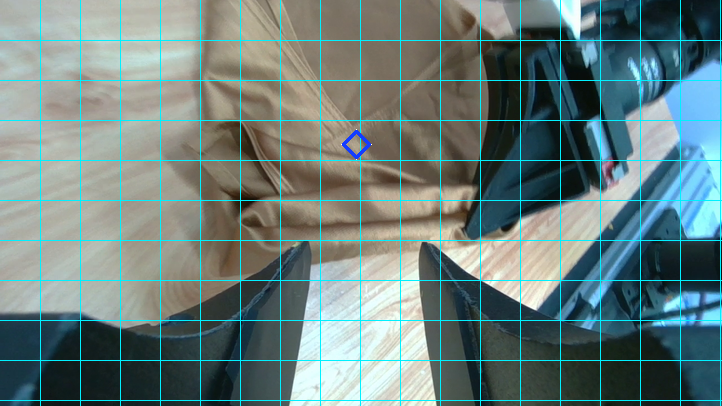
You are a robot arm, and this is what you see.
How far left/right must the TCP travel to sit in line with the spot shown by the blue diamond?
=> left: 0.007m
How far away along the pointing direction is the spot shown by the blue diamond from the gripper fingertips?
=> 0.112m
